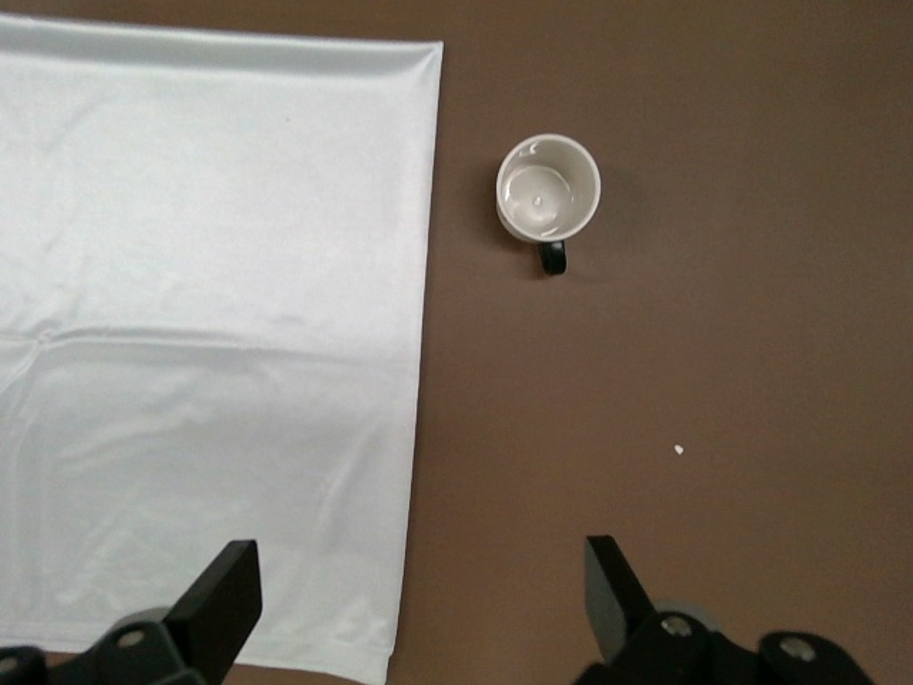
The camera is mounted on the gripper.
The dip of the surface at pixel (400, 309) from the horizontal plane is 1°.
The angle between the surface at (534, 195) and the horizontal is 2°.
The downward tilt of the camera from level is 84°.
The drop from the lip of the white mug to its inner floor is 7.6 centimeters.
